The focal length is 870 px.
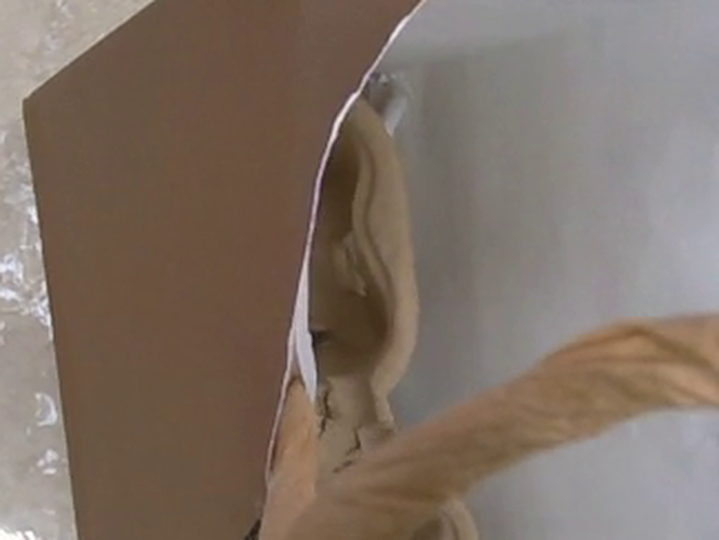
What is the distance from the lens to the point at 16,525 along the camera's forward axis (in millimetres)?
358

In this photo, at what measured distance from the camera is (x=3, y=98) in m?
0.38

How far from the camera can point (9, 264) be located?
0.37 metres

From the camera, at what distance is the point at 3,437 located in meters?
0.36
